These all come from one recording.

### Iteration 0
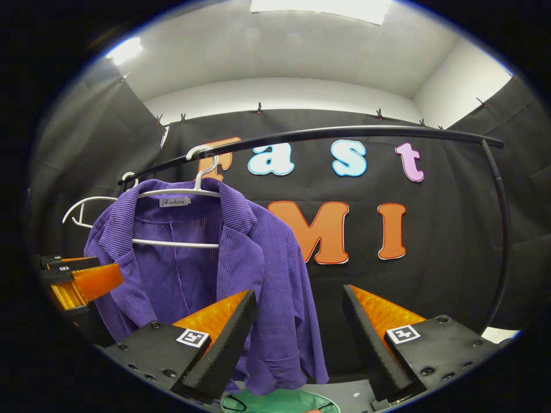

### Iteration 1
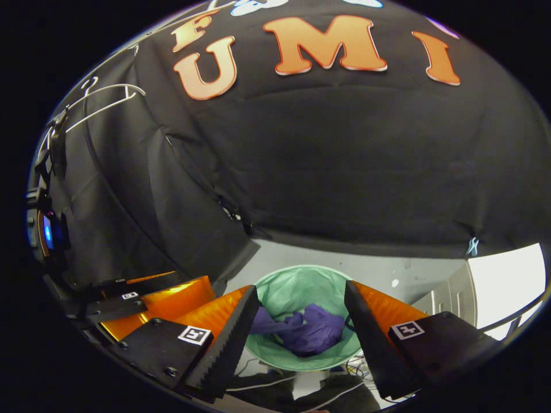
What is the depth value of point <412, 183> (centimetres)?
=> about 57.3 centimeters
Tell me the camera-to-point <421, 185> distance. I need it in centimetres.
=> about 56.0 centimeters
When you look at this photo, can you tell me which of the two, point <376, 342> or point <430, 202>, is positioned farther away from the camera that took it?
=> point <430, 202>
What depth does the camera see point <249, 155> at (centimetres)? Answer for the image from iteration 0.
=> about 96.4 centimeters
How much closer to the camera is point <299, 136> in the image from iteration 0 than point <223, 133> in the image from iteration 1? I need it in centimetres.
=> 47.8 centimeters
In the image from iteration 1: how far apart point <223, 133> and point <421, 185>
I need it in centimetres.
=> about 87.4 centimeters
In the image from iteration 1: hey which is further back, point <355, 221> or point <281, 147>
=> point <355, 221>
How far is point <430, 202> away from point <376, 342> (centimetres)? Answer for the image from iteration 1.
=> about 81.4 centimeters
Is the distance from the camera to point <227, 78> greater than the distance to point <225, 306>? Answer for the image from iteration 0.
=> yes
